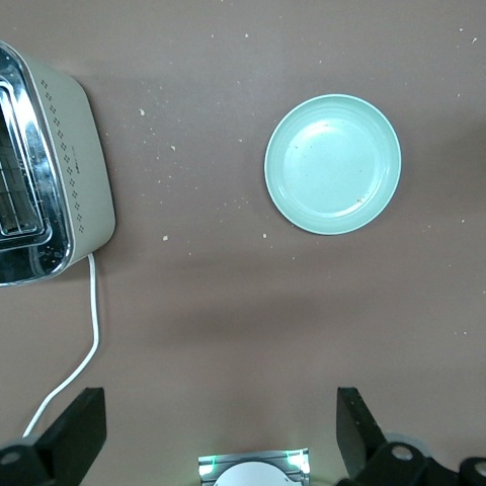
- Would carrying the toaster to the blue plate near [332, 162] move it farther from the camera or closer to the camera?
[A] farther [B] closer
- [A]
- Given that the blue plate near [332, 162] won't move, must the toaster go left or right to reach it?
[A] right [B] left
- [A]
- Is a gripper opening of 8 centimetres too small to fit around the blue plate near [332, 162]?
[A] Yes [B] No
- [A]
